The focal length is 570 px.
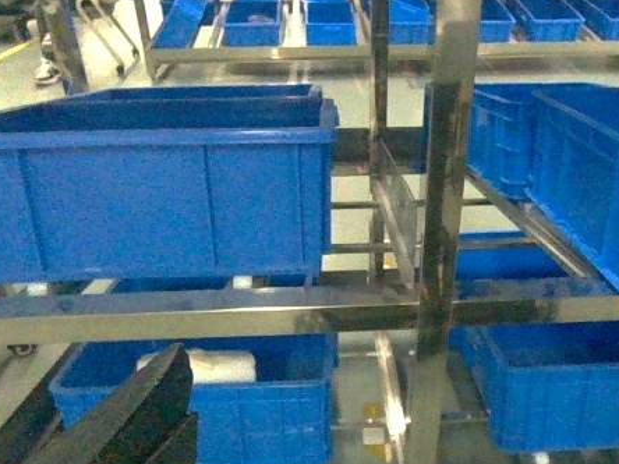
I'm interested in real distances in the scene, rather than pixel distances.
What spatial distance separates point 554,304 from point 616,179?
15.5 centimetres

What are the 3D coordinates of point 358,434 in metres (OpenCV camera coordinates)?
(0.110, 0.448, 1.249)

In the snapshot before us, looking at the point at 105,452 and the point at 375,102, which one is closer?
the point at 105,452

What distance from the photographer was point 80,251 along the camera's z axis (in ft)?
2.19

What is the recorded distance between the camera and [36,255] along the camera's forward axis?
2.202 feet

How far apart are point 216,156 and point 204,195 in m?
0.05

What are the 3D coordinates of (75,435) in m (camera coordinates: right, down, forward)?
(-0.031, 0.027, 0.079)

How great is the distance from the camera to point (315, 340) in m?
1.14

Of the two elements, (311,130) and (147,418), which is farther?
(311,130)

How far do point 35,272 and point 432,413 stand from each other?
1.648ft

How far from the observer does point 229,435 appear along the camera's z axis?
2.985ft

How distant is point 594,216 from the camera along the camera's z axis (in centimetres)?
64.8

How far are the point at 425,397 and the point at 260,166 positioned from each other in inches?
13.82

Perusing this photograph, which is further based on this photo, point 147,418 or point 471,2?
point 471,2

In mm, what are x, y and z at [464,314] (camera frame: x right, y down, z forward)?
(175, 93, 623)

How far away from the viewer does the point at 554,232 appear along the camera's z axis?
0.80 meters

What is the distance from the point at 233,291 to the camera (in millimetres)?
653

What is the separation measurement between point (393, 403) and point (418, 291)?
0.60 meters

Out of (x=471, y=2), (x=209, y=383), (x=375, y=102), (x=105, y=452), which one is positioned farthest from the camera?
(x=375, y=102)

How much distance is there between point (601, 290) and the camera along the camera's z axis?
2.017 ft

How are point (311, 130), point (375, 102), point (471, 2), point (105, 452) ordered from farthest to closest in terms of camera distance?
point (375, 102) → point (311, 130) → point (471, 2) → point (105, 452)

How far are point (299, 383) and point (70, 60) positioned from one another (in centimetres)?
82.3

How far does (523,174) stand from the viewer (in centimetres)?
89.2
